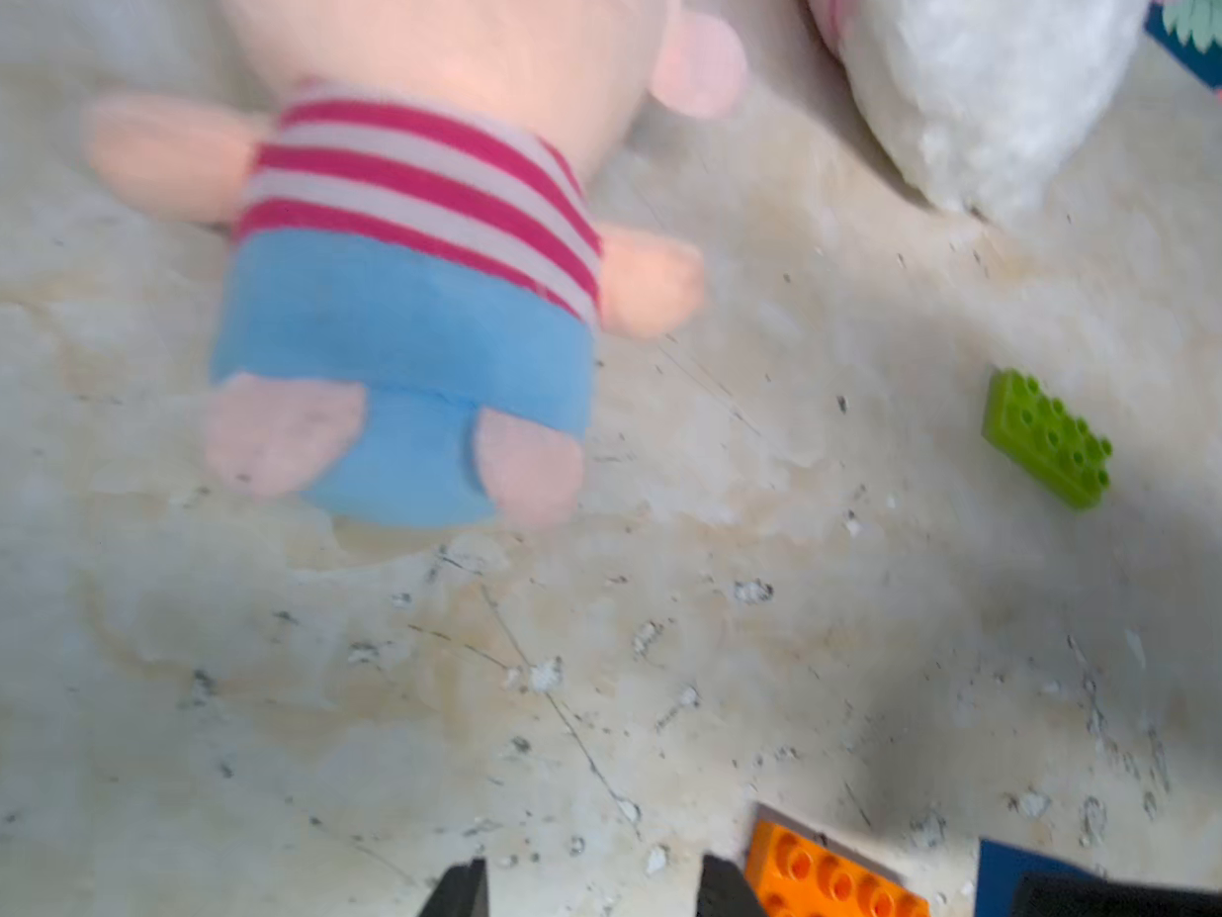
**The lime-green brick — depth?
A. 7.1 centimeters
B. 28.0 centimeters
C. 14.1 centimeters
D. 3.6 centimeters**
B.

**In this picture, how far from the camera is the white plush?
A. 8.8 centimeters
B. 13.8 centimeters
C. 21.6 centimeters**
C.

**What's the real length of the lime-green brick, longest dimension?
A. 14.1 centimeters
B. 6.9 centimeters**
B.

